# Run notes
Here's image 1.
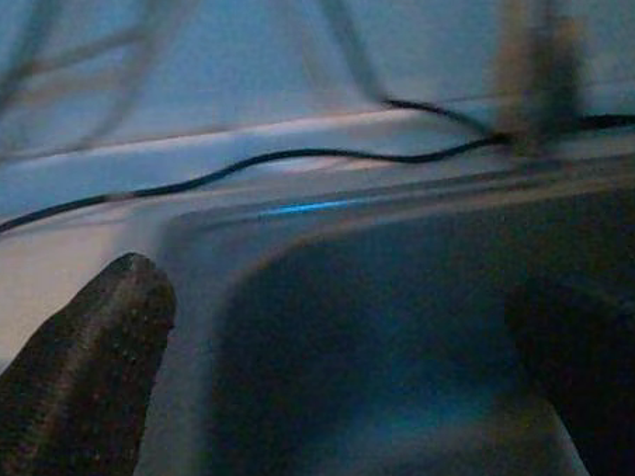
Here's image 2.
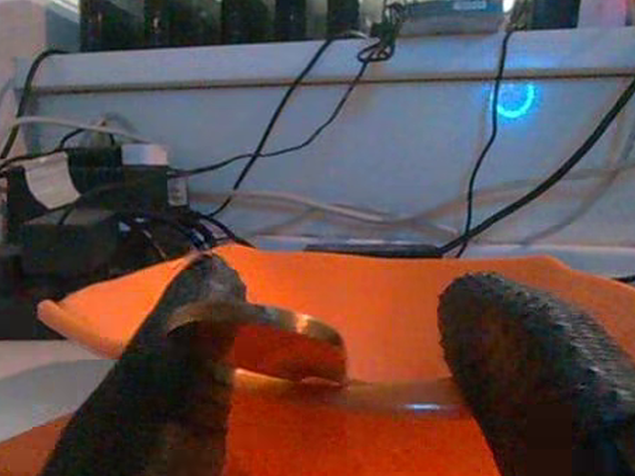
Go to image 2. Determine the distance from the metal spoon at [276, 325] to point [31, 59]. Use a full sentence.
The distance separating the metal spoon at [276, 325] and point [31, 59] is roughly 69.6 cm.
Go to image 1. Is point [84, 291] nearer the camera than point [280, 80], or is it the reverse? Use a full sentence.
Looking at point [84, 291] and point [280, 80], what sits nearer the lens is point [84, 291].
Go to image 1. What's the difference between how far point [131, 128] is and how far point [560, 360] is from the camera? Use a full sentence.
Along the optical axis, point [131, 128] is offset behind point [560, 360] by 29.9 cm.
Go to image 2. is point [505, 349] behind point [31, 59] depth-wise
No
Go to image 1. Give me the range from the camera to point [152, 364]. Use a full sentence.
The estimated depth of point [152, 364] from the camera is 9.1 cm.
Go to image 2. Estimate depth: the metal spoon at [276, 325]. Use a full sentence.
From the look of it, the metal spoon at [276, 325] is 7.6 cm from the camera.
